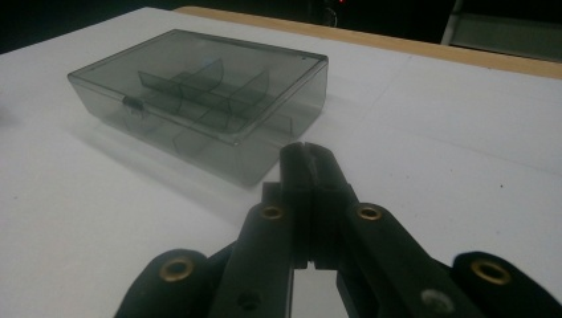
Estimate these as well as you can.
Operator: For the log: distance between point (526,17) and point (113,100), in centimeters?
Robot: It's about 162.7 centimeters.
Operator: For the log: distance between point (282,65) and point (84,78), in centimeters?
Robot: It's about 16.1 centimeters.
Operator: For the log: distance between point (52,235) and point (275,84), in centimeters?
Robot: It's about 19.6 centimeters.
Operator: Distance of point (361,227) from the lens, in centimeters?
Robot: Around 6.6 centimeters.
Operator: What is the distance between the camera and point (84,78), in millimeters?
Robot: 228 millimeters or so.
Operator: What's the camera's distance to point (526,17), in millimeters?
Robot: Approximately 1208 millimeters.
